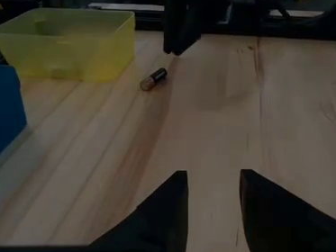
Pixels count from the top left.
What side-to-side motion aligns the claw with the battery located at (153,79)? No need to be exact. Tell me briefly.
0.06 meters to the left.
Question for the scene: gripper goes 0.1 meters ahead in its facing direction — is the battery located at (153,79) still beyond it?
yes
